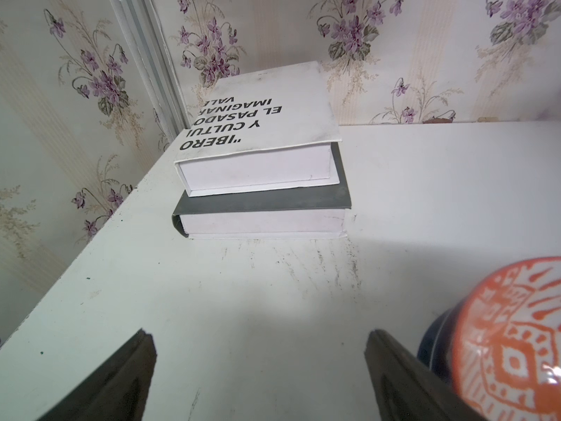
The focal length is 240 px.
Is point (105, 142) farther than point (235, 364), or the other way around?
point (105, 142)

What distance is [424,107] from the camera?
406 mm

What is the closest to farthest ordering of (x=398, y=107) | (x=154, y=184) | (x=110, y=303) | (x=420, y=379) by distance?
(x=420, y=379) → (x=110, y=303) → (x=154, y=184) → (x=398, y=107)

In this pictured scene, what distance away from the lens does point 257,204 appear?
0.745ft

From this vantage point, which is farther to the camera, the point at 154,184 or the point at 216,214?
the point at 154,184

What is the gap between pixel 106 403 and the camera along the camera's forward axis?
0.065 metres

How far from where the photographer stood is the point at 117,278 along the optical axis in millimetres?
229

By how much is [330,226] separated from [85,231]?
0.334 m

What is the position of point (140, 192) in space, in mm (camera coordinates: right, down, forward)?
(-204, -25, 326)

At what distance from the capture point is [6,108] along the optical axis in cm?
22.3

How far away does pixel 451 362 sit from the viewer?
0.089m

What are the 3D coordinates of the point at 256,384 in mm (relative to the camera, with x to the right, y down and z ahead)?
(-17, 111, 162)

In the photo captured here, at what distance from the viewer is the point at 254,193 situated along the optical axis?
9.29 inches

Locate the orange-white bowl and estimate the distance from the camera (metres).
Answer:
[529, 339], 0.123 metres

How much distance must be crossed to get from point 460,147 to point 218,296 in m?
0.350

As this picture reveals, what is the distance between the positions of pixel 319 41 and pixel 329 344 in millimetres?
391

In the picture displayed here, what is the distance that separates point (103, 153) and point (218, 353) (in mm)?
327

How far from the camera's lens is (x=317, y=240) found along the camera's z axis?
24.1 cm
